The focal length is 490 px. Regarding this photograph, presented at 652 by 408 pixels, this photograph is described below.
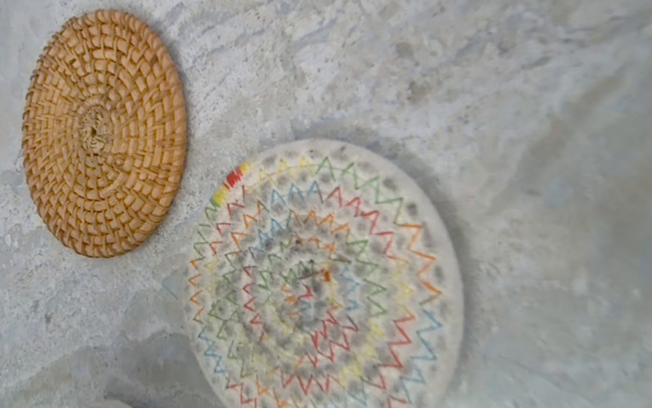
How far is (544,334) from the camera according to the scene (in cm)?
15.4

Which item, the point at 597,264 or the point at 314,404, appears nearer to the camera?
the point at 597,264

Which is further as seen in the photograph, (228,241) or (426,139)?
(228,241)

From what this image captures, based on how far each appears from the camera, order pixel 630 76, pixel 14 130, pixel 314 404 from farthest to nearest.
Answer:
pixel 14 130 > pixel 314 404 > pixel 630 76

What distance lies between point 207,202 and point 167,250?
30mm

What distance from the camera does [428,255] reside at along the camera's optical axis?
0.157 m

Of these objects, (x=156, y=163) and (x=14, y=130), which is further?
(x=14, y=130)

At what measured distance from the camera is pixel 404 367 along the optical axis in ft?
0.525

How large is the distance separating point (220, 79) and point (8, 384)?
20.8cm

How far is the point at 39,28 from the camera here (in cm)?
23.4

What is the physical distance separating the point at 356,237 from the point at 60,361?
0.572 ft

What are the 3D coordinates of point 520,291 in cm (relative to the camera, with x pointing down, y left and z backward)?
(2.4, -5.4, -15.6)

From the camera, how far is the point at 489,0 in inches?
6.24

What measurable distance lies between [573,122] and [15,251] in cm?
26.1

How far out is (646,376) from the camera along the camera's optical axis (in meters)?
0.145

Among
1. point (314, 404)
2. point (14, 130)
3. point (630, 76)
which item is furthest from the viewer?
point (14, 130)

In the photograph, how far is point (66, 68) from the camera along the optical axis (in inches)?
8.58

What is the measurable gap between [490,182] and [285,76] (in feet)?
0.256

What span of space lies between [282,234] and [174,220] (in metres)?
0.056

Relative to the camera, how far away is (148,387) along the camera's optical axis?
20.9 cm

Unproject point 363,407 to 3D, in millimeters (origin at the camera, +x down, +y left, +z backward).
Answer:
(63, -11, -165)

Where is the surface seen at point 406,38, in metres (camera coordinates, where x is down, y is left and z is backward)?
(-0.049, -0.023, -0.167)

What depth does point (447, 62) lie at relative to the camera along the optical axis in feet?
0.535
